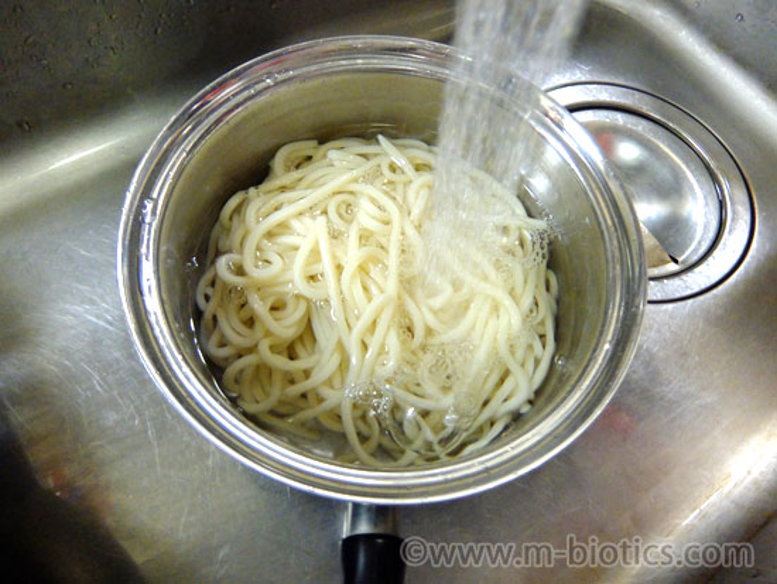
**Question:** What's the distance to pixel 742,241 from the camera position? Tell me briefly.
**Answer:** Depth: 0.503 m.

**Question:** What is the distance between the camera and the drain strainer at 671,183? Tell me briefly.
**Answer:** Estimated at 0.518 m.

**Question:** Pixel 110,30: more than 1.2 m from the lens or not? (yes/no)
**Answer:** no

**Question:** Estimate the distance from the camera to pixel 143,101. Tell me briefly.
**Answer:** Roughly 0.523 m from the viewpoint.

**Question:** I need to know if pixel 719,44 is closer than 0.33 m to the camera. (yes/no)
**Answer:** no

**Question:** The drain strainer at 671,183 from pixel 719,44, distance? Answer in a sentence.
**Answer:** My estimate is 0.100 m.

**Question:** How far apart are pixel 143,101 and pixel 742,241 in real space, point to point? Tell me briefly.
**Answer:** approx 0.336 m

